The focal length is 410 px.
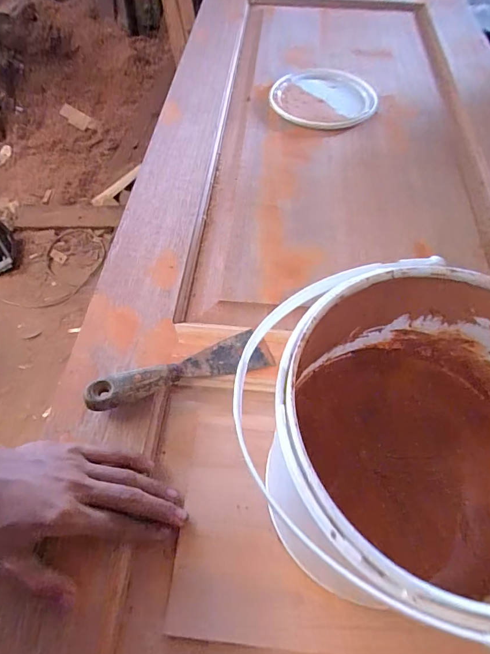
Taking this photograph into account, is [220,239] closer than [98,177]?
Yes

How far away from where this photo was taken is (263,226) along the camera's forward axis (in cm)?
55.0

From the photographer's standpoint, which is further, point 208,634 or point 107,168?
point 107,168

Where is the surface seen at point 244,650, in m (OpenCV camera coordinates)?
(-0.001, 0.236, 0.301)

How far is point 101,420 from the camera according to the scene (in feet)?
1.279

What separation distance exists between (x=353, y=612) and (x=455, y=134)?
65.9 centimetres

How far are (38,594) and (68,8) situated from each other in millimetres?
2850

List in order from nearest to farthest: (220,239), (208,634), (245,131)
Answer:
1. (208,634)
2. (220,239)
3. (245,131)

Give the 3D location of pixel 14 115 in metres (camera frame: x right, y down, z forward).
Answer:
(-1.267, -1.166, 2.239)

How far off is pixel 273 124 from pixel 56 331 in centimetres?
134.8

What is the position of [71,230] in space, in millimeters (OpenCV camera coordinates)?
(-820, -453, 1925)

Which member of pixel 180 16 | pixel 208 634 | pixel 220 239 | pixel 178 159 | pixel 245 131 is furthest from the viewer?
pixel 180 16

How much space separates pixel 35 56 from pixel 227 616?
9.363 feet

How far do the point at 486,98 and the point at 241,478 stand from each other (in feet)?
2.488

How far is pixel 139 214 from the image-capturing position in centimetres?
54.1

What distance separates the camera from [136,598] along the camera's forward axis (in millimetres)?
316

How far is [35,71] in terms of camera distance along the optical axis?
2188 mm

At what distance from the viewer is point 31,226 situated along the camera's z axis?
1.995 m

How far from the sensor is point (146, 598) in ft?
1.039

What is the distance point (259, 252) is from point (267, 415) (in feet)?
0.719

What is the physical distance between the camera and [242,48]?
805 millimetres

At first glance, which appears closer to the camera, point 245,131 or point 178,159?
point 178,159

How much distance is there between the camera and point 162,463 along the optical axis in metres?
0.379
